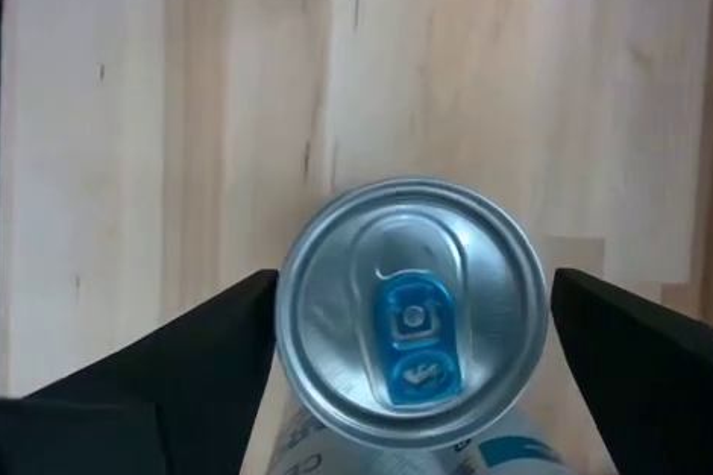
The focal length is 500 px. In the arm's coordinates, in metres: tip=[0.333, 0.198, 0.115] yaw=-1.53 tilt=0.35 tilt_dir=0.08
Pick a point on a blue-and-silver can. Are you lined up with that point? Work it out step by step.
Blue-and-silver can: at (414, 313)
Spot straight below the gripper: (429, 294)
Offset right in the picture ≈ -0.003 m
Offset up in the picture ≈ -0.002 m
Picture right, in the arm's axes = (cos(yaw), sin(yaw)) = (cos(-1.53), sin(-1.53)) = (0.041, -0.999)
Picture up, in the arm's axes = (-sin(yaw), cos(yaw)) = (0.999, 0.041)
Move = offset right * picture right + offset up * picture up = -0.003 * (0.041, -0.999) + (-0.002) * (0.999, 0.041) = (-0.002, 0.003) m
Target = tip + move = (0.333, 0.198) + (-0.002, 0.003) = (0.331, 0.201) m
Distance to move = sqrt((-0.002)^2 + 0.003^2) = 0.004 m
Lined up (within 0.02 m)? 0.004 < 0.02, so yes
